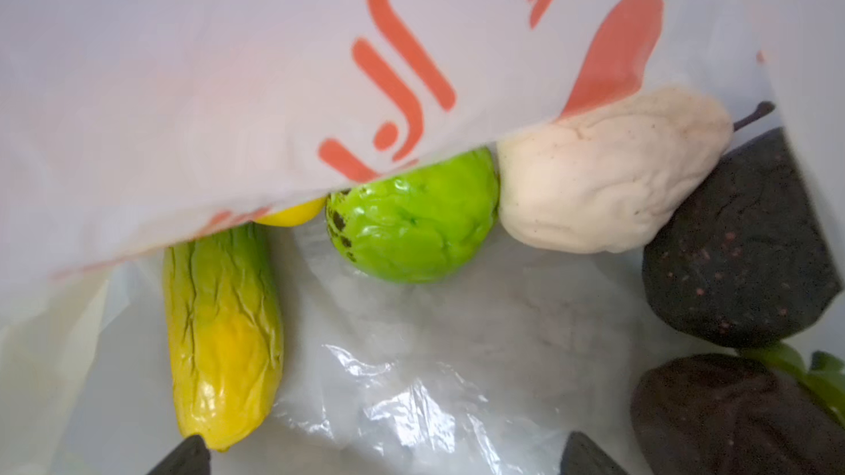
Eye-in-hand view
In this image, is the green fruit at (408,225) less than 0.11 m from the tips of the fingers? Return a boolean.
=> true
